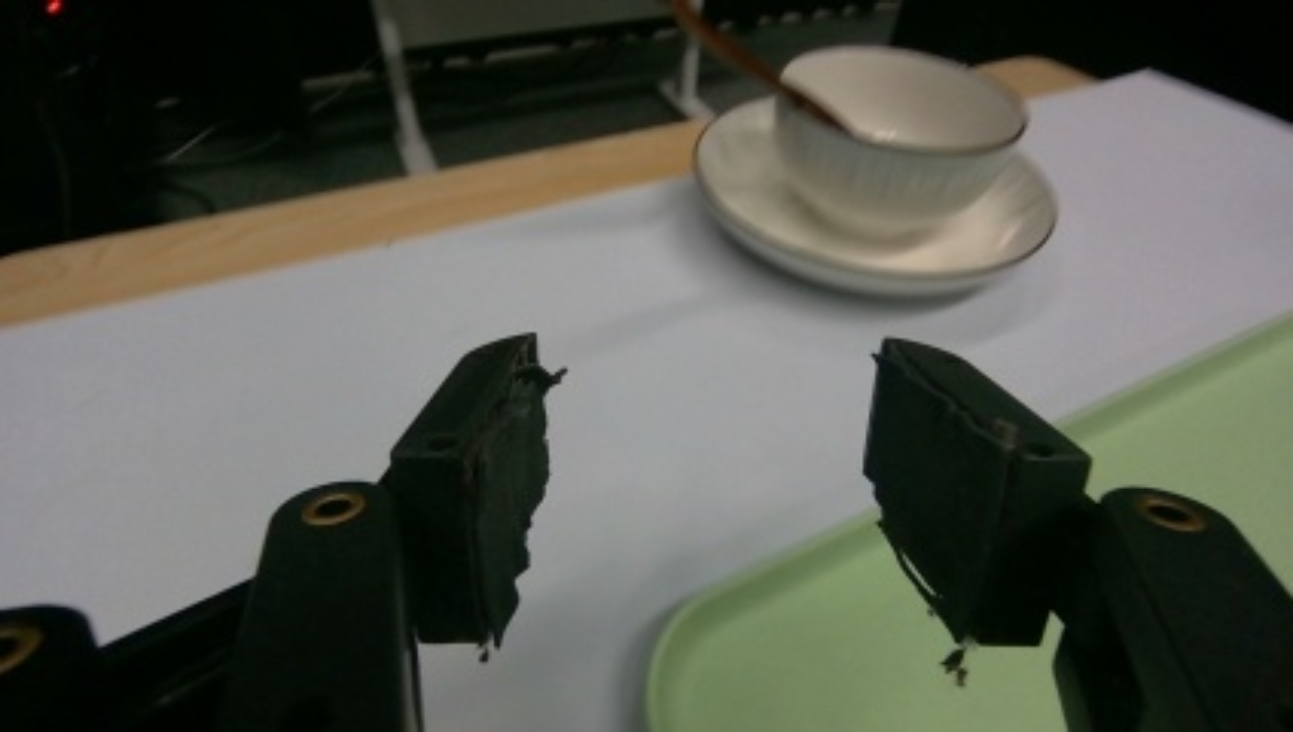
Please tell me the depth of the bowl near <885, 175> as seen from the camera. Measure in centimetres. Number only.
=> 28.3
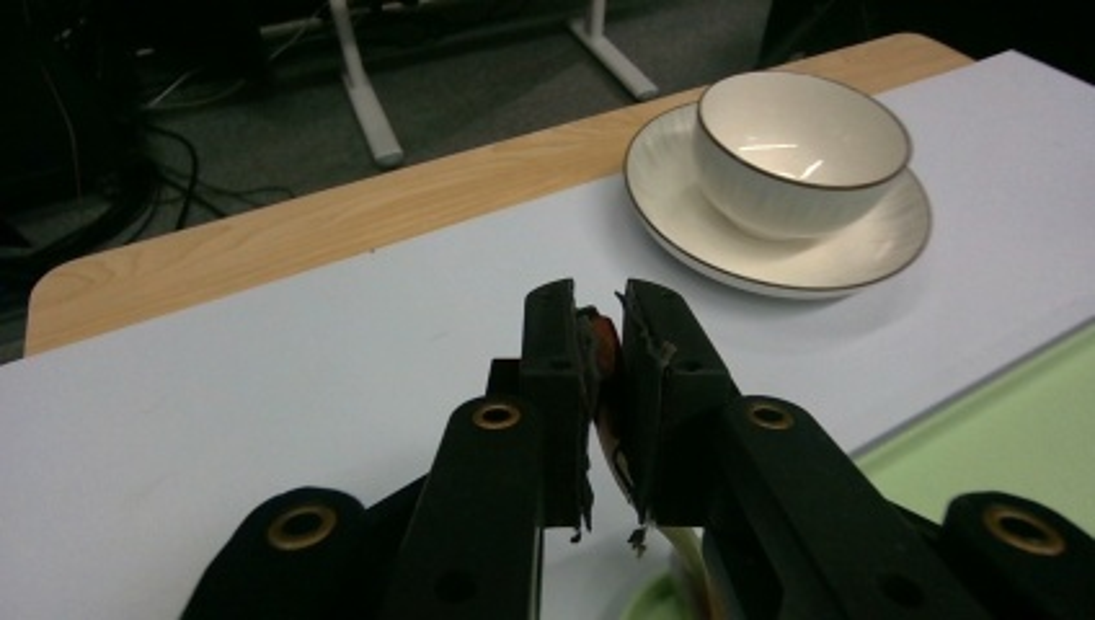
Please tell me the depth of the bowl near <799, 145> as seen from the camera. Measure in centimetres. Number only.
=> 34.9
